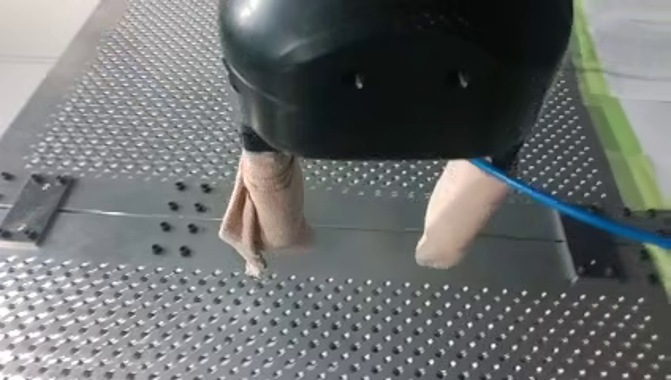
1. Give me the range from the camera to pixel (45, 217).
0.54m.
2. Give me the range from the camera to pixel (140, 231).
0.54m.
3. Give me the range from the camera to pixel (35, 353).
0.45m.
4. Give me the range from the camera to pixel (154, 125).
0.65m.
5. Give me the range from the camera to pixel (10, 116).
0.69m.
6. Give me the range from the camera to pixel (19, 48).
0.80m.
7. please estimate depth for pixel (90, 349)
Estimated at 0.45m.
